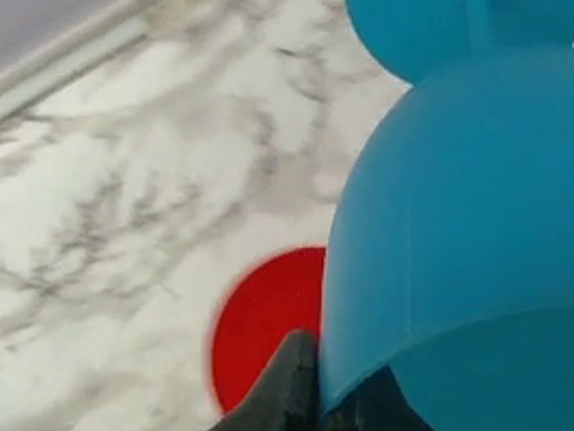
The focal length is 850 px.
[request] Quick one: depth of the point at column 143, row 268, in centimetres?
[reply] 52.5
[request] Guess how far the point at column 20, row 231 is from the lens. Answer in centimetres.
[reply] 55.6
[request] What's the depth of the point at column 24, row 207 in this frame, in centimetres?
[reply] 55.8
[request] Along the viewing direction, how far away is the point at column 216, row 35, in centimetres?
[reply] 53.3
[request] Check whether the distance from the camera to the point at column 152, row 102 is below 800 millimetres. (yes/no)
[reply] Yes
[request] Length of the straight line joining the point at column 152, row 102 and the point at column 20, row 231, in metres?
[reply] 0.118
